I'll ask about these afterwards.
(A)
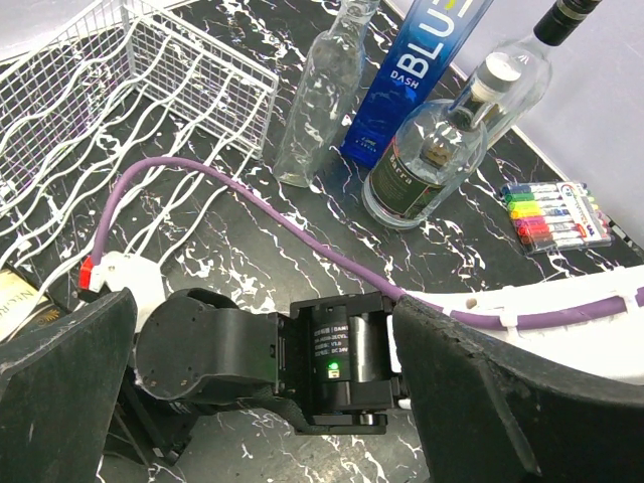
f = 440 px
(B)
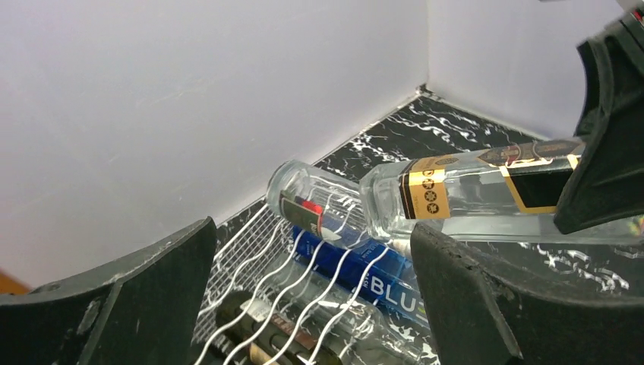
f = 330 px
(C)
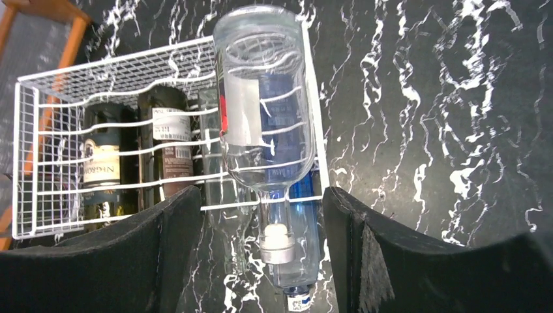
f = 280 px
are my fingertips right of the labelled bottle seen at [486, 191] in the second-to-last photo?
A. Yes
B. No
B. No

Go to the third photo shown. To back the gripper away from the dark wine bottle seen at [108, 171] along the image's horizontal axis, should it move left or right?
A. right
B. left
A. right

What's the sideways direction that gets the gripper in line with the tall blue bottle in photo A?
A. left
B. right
B. right

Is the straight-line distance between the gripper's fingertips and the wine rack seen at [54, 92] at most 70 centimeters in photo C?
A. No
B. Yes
B. Yes

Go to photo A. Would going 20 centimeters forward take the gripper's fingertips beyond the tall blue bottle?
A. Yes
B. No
B. No

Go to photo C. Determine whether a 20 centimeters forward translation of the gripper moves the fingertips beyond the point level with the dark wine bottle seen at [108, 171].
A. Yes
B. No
A. Yes

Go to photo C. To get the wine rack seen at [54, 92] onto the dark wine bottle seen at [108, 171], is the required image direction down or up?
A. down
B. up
A. down

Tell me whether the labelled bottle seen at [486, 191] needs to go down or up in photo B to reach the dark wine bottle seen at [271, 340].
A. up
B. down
B. down

